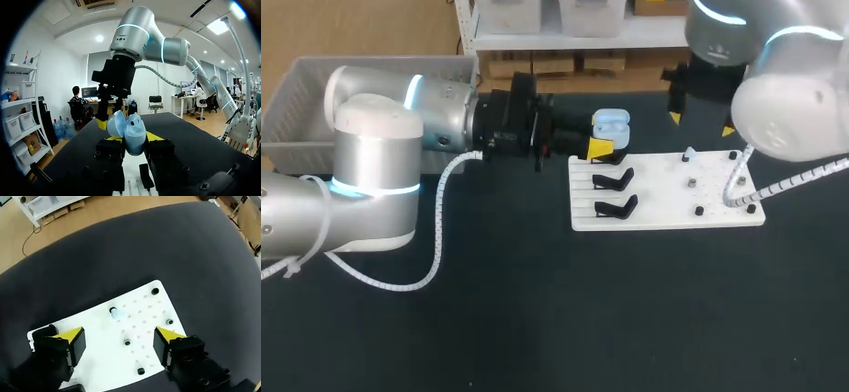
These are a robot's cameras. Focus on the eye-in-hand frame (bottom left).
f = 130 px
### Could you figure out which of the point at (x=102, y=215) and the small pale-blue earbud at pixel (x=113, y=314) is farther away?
the point at (x=102, y=215)

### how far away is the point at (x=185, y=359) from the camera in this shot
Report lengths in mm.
67 mm

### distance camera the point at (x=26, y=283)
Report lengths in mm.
235 mm

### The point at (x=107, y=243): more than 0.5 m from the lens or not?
no

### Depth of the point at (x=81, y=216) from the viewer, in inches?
45.9 in

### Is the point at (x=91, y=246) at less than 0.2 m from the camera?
no

